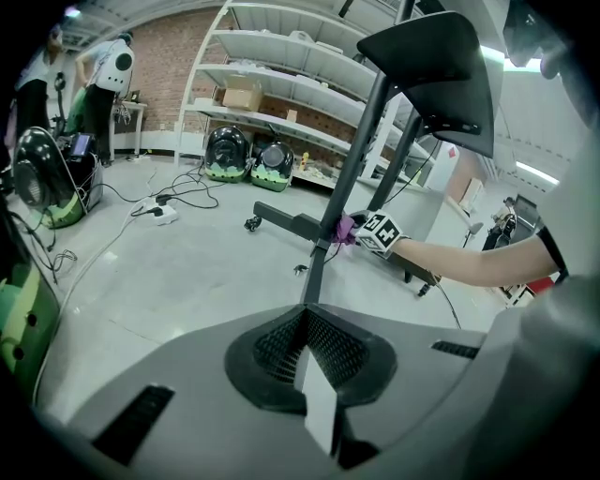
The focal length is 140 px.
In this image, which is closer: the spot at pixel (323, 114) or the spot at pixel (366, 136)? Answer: The spot at pixel (366, 136).
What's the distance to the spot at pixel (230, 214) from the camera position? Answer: 616 millimeters.
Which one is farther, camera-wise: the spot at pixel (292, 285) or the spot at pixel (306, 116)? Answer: The spot at pixel (306, 116).
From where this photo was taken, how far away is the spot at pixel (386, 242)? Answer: 306 millimeters.
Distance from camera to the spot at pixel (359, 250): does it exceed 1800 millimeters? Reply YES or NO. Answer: NO.
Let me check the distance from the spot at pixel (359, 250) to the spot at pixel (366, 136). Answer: 544 millimeters.
